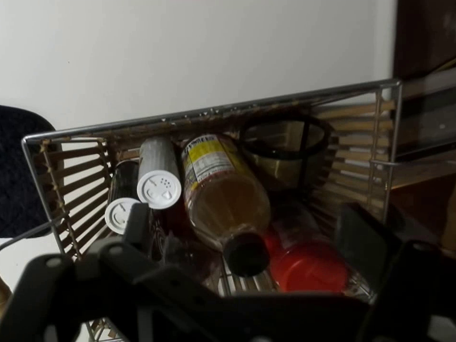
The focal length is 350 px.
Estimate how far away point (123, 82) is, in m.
0.373
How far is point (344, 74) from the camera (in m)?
0.390
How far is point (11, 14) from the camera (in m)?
0.336
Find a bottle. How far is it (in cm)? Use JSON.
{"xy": [224, 193], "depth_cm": 28.5}
